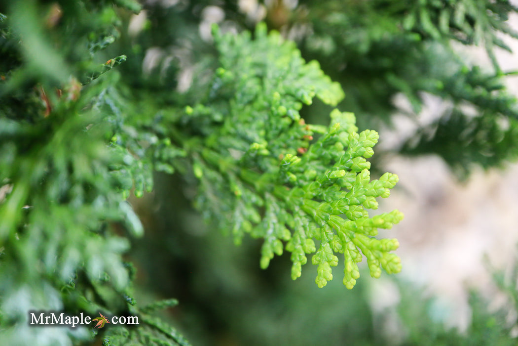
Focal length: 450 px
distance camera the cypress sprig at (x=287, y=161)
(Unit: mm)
80 mm
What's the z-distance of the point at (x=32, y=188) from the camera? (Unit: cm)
6.9 cm
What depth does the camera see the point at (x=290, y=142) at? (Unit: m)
0.086 m
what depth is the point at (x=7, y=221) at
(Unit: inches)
2.5 in
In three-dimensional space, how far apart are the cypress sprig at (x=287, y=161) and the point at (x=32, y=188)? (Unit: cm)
4.2 cm
